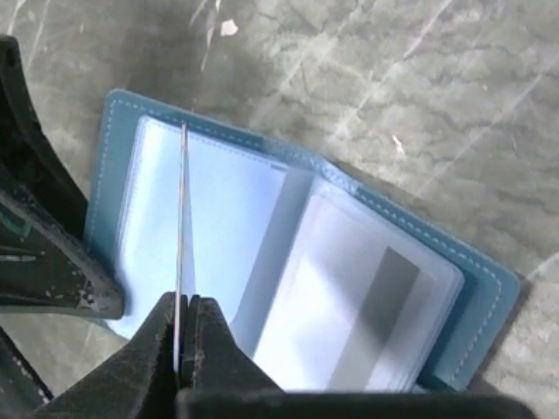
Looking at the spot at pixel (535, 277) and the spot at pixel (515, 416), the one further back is the spot at pixel (535, 277).
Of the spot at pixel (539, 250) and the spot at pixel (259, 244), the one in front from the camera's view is the spot at pixel (539, 250).
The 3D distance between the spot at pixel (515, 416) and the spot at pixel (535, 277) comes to 0.153m.
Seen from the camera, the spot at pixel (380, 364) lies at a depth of 0.193m.
